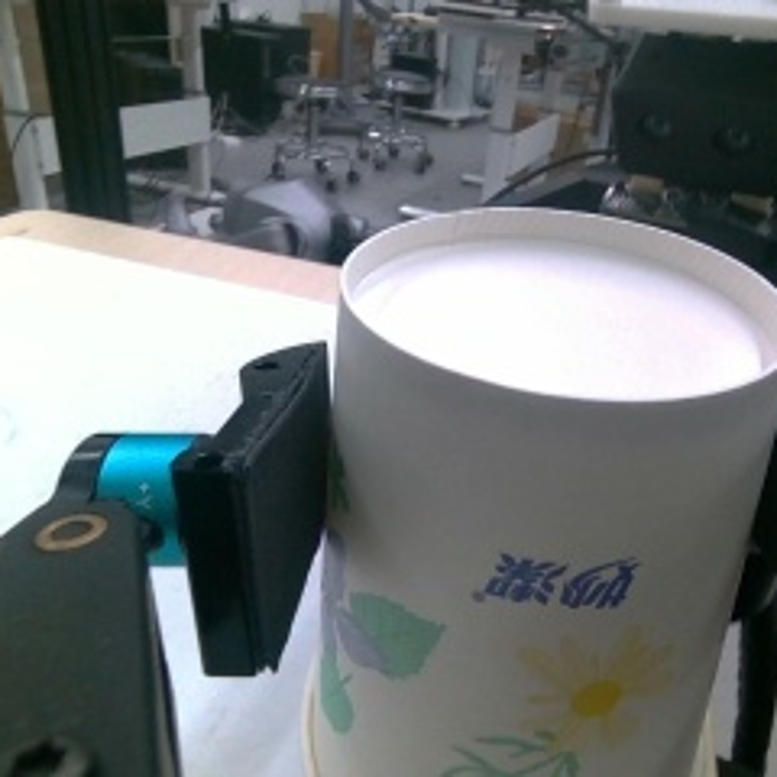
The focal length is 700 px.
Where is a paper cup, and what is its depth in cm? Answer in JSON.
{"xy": [568, 348], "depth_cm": 8.1}
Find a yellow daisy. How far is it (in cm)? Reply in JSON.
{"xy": [597, 684], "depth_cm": 8.2}
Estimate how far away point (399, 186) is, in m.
3.142
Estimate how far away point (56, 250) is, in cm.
52.1
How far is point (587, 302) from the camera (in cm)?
9.1
